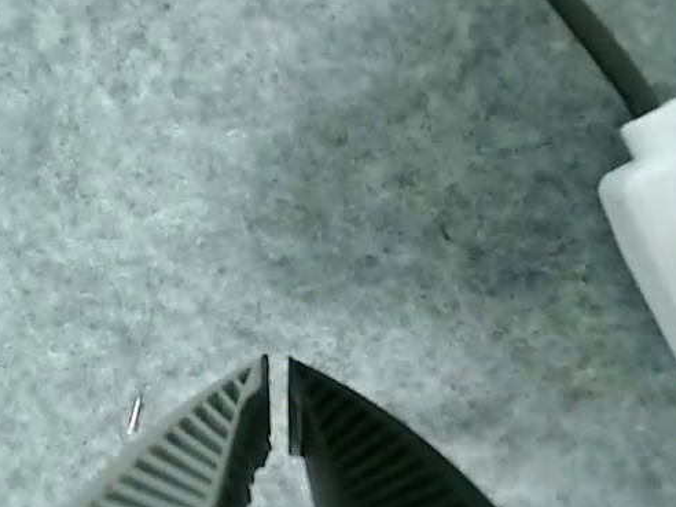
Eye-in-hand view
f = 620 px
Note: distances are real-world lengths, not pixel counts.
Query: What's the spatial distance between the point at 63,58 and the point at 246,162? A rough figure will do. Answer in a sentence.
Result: From the point at 63,58 to the point at 246,162 it is 5cm.
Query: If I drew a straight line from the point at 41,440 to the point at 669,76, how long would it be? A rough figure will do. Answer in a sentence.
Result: The point at 41,440 and the point at 669,76 sit about 17cm from each other.
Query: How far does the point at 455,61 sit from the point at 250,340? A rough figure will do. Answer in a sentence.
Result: The 3D distance between the point at 250,340 and the point at 455,61 comes to 8cm.
